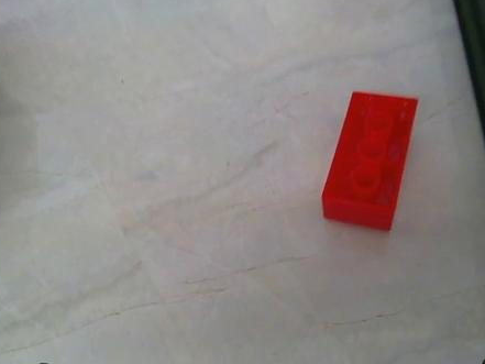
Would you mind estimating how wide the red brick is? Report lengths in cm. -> 3.2
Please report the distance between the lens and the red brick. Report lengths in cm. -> 19.4
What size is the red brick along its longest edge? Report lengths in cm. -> 6.5
